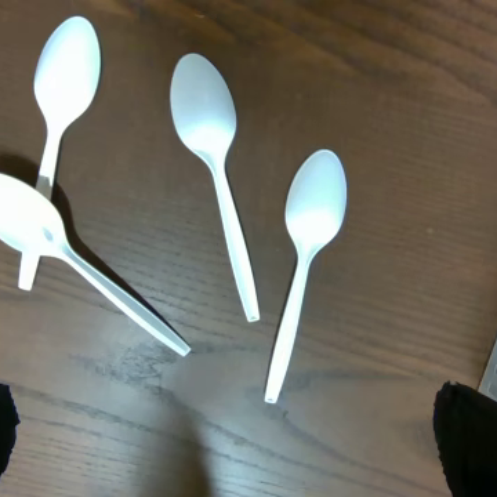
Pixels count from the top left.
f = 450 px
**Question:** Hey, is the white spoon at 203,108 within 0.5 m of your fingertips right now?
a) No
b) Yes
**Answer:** b

